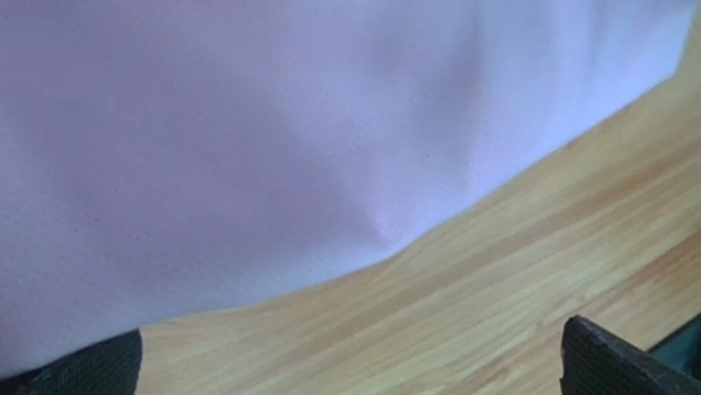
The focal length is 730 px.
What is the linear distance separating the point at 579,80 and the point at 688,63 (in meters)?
0.082

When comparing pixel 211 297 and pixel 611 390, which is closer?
pixel 611 390

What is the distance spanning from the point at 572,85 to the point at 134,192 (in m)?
0.134

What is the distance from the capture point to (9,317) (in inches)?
4.53

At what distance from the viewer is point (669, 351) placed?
392 millimetres

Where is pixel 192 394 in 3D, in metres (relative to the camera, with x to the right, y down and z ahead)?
(-0.043, 0.054, 0.199)

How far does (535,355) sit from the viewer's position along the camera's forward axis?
0.999ft

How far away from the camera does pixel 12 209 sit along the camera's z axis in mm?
114

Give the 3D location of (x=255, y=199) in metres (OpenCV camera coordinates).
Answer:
(-0.019, 0.001, 0.151)

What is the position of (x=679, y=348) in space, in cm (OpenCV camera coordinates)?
(18.1, 8.3, 39.6)

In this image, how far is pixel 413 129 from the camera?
6.81 inches

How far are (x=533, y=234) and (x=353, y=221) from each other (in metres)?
0.114

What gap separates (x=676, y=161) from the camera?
11.72 inches

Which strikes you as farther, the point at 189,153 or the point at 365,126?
the point at 365,126

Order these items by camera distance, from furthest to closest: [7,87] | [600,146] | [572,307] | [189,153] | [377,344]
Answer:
1. [572,307]
2. [600,146]
3. [377,344]
4. [189,153]
5. [7,87]

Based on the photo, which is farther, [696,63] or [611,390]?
[696,63]

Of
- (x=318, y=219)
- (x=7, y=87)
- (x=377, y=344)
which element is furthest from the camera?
(x=377, y=344)

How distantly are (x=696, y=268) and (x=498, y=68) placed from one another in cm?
23.5

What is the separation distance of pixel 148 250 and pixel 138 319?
0.045 feet

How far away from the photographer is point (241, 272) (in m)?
0.152

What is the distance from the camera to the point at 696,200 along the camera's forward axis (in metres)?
0.327

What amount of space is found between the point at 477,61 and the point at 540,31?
24mm

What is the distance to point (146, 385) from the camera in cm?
18.7
